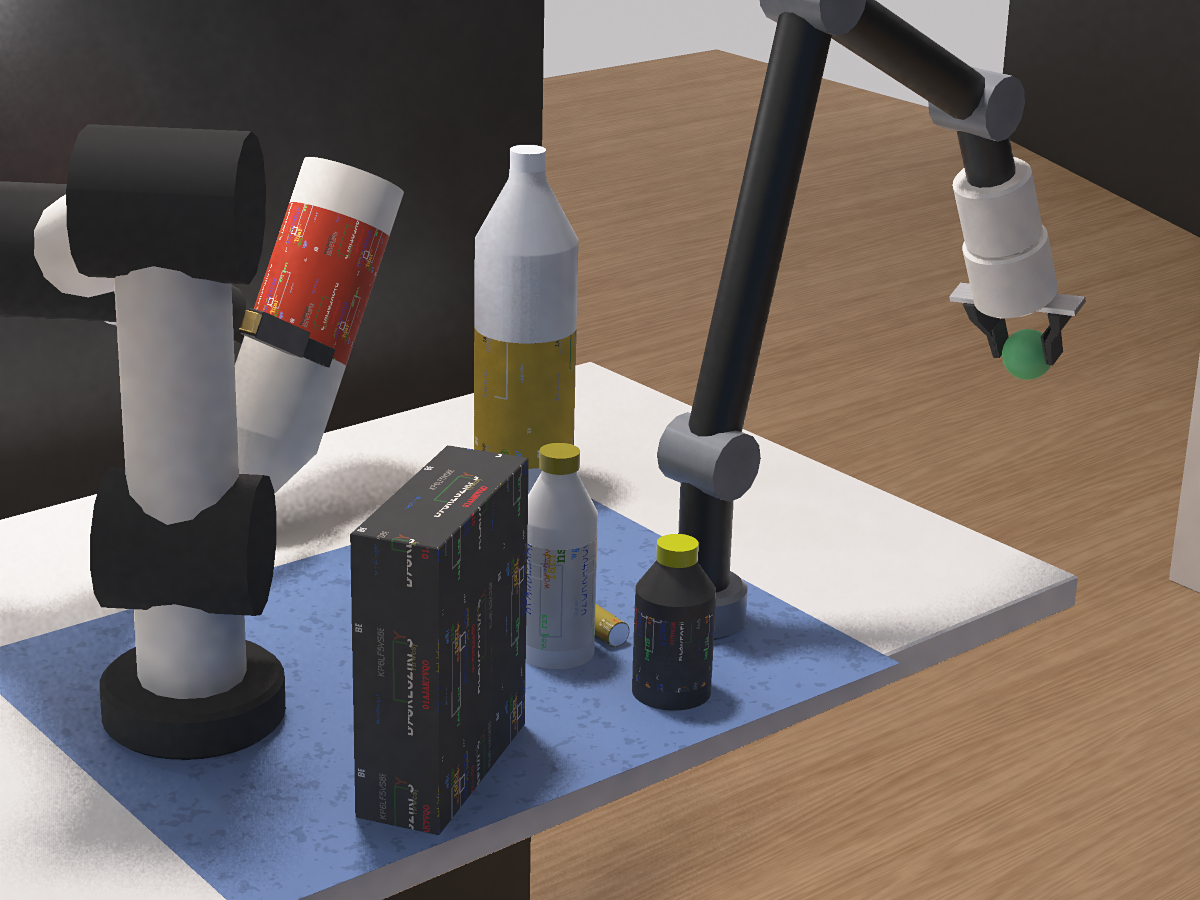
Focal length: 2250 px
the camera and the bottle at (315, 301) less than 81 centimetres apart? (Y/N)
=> N
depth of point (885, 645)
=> 174 centimetres
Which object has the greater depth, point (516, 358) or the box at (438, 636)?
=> point (516, 358)
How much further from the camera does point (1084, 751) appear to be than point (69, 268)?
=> 191 centimetres
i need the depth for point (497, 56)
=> 223 centimetres
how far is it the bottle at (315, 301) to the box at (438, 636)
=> 51 centimetres
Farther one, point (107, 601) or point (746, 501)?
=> point (746, 501)
